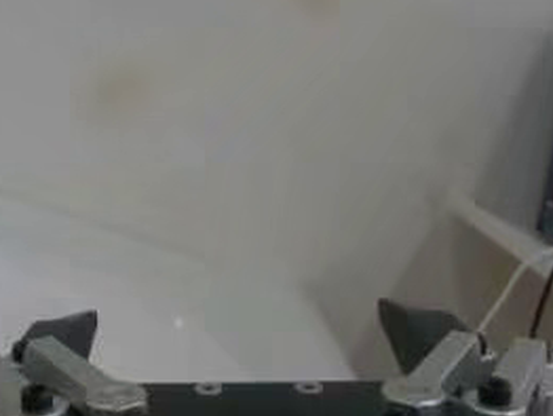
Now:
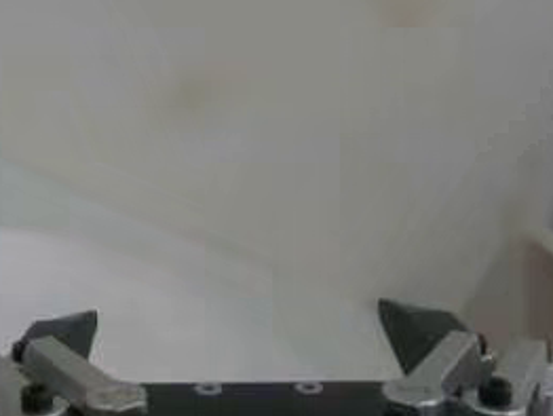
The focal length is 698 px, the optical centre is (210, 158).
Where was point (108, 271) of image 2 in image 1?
[25, 274]
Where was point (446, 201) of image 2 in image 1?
[371, 182]
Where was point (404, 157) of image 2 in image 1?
[326, 142]
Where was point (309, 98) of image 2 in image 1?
[228, 90]
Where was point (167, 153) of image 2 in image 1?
[92, 153]
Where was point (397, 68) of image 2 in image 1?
[313, 55]
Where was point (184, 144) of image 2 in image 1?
[109, 143]
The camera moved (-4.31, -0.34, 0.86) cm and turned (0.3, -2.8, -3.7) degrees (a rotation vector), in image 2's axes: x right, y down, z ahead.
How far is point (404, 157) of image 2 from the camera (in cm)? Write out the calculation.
Match in image 1: (326, 142)
Lens distortion: small
Without the rotation = (326, 142) rotated by (-0.3, 2.8, 3.7) degrees = (362, 154)
Disparity in x = 362 − 404 = -42 px
Pixels from centre = 362 − 210 = 152 px
Depth = (focal length × move right − pixels from centre × move ahead) ÷ disparity = (698 × (-4.31) − 152 × 0.86) ÷ (-42) = (-3008.38 − 130.72) ÷ (-42) = -3139.1 ÷ (-42) = 74.7 cm
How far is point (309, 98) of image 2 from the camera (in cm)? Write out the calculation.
Match in image 1: (228, 90)
Lens distortion: small
Without the rotation = (228, 90) rotated by (-0.3, 2.8, 3.7) degrees = (266, 96)
Disparity in x = 266 − 309 = -43 px
Pixels from centre = 266 − 210 = 56 px
Depth = (focal length × move right − pixels from centre × move ahead) ÷ disparity = (698 × (-4.31) − 56 × 0.86) ÷ (-43) = (-3008.38 − 48.16) ÷ (-43) = -3056.54 ÷ (-43) = 71.1 cm
